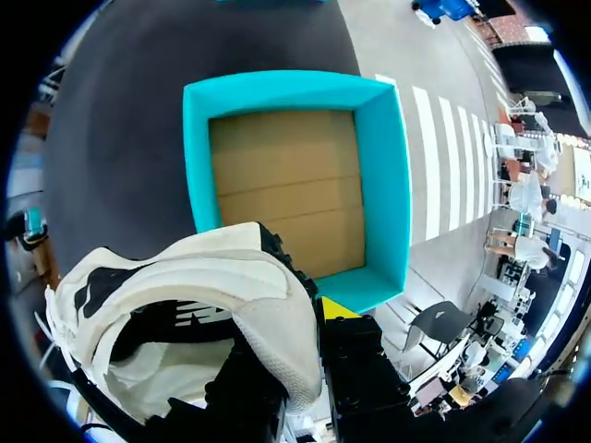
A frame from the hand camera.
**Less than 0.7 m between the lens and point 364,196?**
Yes

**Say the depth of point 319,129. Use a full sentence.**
The depth of point 319,129 is 0.340 m.

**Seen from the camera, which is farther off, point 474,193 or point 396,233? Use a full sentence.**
Checking point 474,193 against point 396,233, the farther from the camera turns out to be point 474,193.

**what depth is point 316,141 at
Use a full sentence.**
Point 316,141 lies at roughly 0.344 m from the camera.

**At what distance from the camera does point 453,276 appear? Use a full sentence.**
The camera's distance to point 453,276 comes out to 1.996 m.

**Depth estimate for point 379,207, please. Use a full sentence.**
From the viewpoint of this photo, point 379,207 is 0.348 m away.

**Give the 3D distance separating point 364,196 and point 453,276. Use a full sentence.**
The 3D distance between point 364,196 and point 453,276 comes to 2.524 m.

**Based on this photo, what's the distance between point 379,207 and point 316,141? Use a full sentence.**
Between point 379,207 and point 316,141, the distance is 0.173 m.

